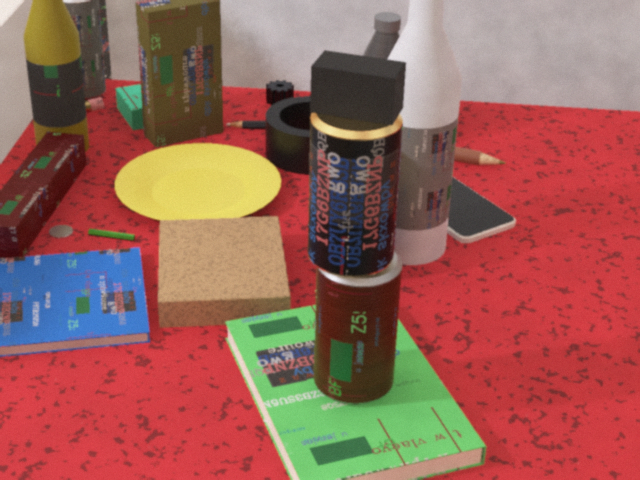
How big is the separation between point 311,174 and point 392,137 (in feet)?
0.22

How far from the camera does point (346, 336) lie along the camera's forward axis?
2.863 ft

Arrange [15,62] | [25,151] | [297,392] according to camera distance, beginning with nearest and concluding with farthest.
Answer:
[297,392], [25,151], [15,62]

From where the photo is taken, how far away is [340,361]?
887 mm

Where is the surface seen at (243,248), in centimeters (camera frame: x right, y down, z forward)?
(-7.3, 0.8, 108.9)

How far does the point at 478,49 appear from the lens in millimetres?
1706

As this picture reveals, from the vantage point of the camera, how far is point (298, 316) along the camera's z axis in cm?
101.3

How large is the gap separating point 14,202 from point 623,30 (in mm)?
962

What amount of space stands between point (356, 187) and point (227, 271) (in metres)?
0.28

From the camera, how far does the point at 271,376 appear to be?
940mm

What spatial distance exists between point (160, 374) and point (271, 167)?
35.8 cm

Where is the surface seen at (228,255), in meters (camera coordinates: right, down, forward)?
(-0.087, 0.015, 1.077)

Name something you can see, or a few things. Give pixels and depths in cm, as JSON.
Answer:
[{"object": "plate", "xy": [197, 182], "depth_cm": 124.9}]

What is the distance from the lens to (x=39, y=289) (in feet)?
3.45

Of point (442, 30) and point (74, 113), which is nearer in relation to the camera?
point (442, 30)

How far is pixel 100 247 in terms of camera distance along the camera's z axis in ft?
3.73

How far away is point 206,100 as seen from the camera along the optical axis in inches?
52.30

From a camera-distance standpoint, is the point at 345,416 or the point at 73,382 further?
the point at 73,382
